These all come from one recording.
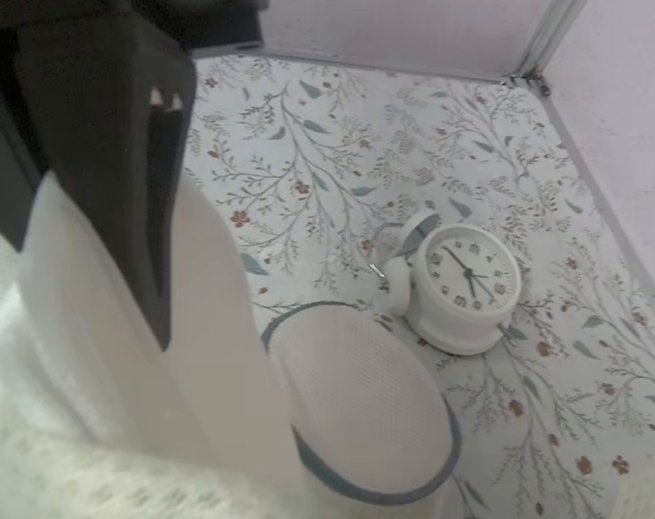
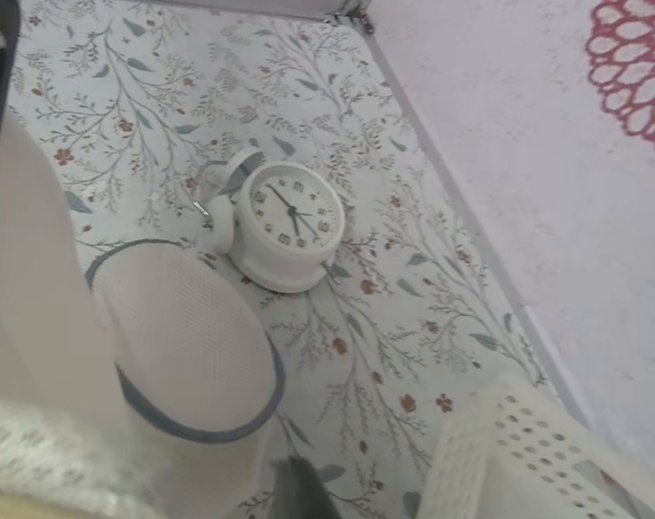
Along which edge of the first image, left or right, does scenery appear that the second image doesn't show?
left
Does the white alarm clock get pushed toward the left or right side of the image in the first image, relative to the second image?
right
